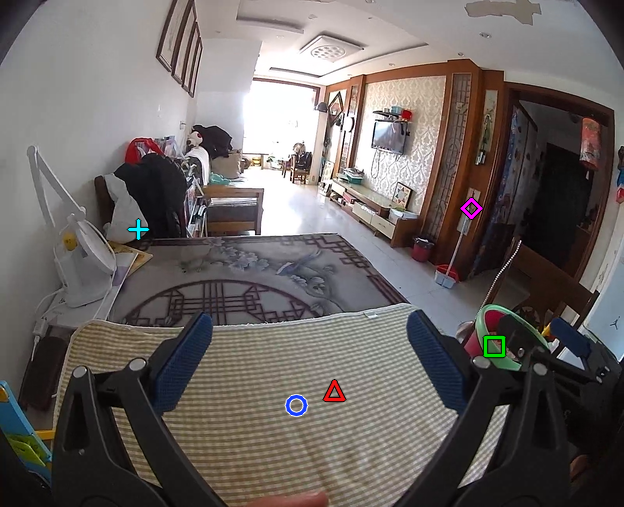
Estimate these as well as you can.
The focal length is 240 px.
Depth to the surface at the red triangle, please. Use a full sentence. The camera sees the surface at the red triangle at a depth of 0.32 meters.
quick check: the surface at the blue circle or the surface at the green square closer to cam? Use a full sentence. Out of the surface at the blue circle and the surface at the green square, closest to the camera is the surface at the blue circle.
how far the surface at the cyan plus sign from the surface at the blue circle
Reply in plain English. Straight-line distance, the surface at the cyan plus sign to the surface at the blue circle: 0.66 meters.
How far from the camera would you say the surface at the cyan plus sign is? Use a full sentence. The camera sees the surface at the cyan plus sign at a depth of 0.60 meters.
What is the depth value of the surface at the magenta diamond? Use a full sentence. Seen from the camera, the surface at the magenta diamond lies at a depth of 2.00 meters.
